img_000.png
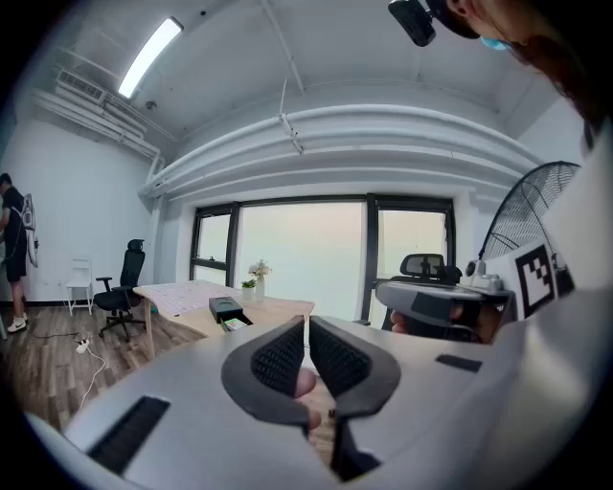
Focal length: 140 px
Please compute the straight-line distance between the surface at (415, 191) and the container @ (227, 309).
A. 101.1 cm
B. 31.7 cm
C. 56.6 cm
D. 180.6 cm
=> D.
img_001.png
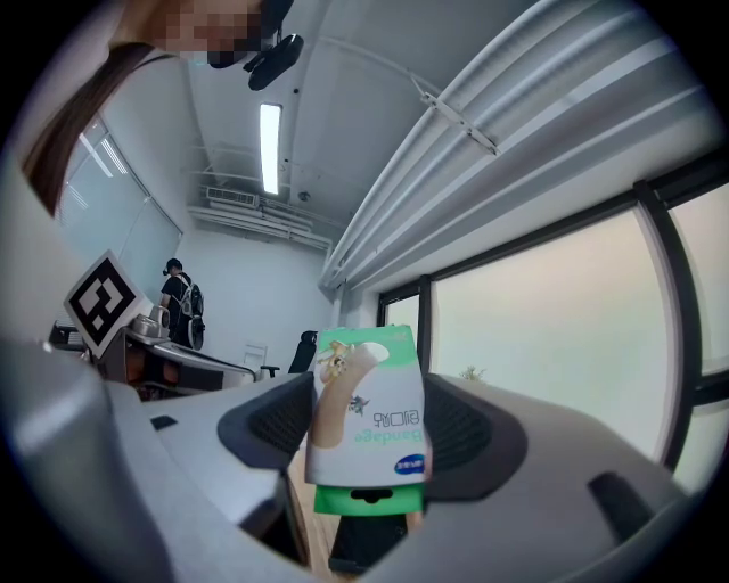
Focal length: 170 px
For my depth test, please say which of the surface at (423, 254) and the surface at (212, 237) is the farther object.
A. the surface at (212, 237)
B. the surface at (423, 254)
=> A.
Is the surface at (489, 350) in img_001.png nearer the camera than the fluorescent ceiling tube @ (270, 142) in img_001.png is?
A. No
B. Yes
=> B.
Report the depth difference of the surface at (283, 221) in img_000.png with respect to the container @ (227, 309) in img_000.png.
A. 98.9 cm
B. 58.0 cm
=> A.
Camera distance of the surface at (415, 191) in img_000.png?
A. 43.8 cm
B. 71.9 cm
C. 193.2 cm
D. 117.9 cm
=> D.
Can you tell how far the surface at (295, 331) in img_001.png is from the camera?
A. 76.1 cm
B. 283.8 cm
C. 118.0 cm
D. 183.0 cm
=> B.
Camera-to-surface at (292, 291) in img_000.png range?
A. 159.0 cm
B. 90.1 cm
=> A.
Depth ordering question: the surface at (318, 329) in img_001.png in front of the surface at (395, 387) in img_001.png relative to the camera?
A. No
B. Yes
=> A.
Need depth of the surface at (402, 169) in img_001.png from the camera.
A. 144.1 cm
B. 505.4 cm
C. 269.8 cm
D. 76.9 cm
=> D.
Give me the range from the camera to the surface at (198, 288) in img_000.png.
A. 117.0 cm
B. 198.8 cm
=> A.
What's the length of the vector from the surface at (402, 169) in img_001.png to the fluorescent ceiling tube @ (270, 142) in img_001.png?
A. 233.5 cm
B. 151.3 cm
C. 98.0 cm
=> B.
